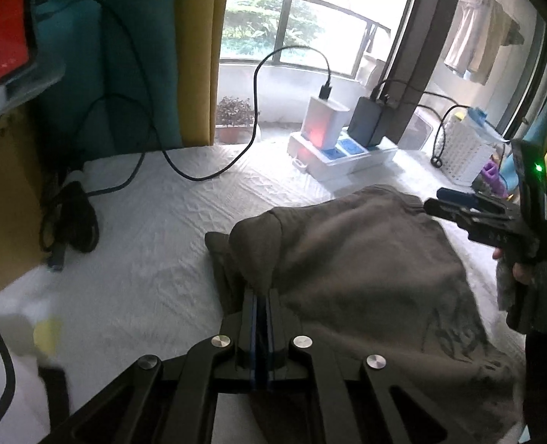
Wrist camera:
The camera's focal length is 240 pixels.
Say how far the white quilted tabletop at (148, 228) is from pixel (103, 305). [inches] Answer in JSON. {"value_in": 3.0}
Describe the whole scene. A crumpled piece of dark fabric lies on a pale, textured surface, with black gripper parts reaching in from the bottom and another black device at the right. Behind it, a power strip holds plugged-in adapters with black cables trailing across the surface. A bright window, curtains and some hanging clothes can be seen in the background.
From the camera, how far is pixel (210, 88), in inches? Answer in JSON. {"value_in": 8.3}
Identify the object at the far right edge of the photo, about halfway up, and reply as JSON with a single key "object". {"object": "black robotic gripper or hand-held gripper device"}
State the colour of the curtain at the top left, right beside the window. The curtain right beside the window is mustard yellow.
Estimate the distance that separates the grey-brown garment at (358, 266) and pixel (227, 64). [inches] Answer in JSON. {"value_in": 66.3}
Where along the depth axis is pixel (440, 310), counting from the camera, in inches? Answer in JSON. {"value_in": 6.4}
